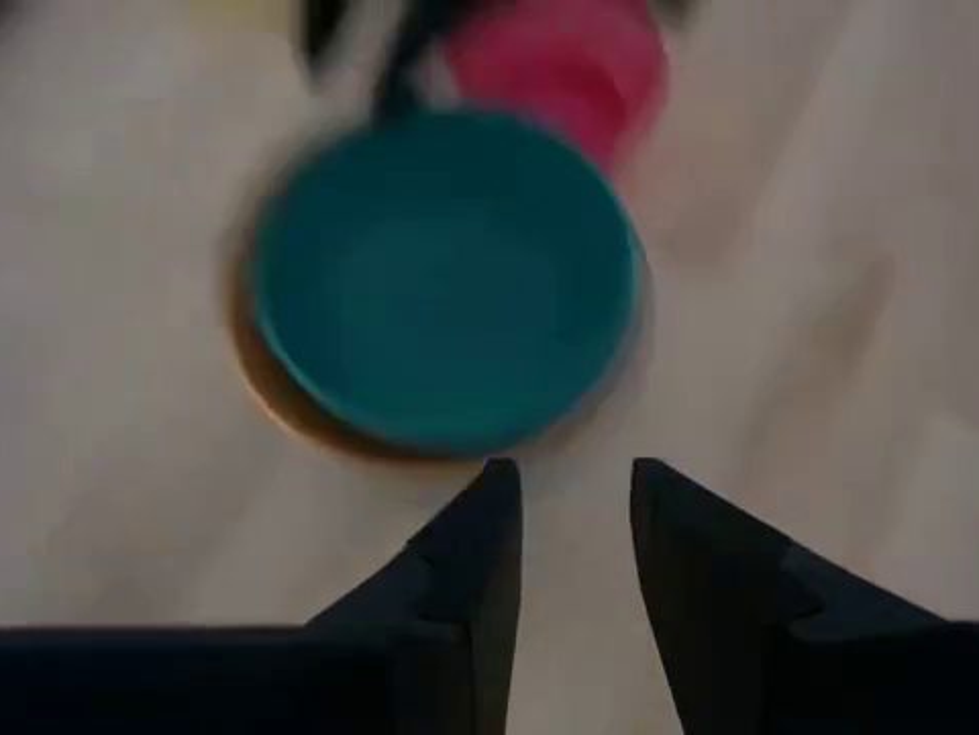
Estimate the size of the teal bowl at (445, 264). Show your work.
Real size ≈ 15.1 cm
Opposite edges: (323, 152), (574, 403)
Size in the image = √((574 − 323)² + (403 − 152)²) = 355 px
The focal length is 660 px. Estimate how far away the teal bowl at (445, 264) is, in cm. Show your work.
Depth = focal length × real size / size in the image = 660 × 15.1 / 355 = 28.1 cm
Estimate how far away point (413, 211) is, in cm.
31.0
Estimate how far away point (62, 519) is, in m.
0.338
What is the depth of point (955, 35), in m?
0.429
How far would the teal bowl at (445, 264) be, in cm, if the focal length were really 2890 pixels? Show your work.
Depth = focal length × real size / size in the image = 2890 × 15.1 / 355 = 122.9 cm
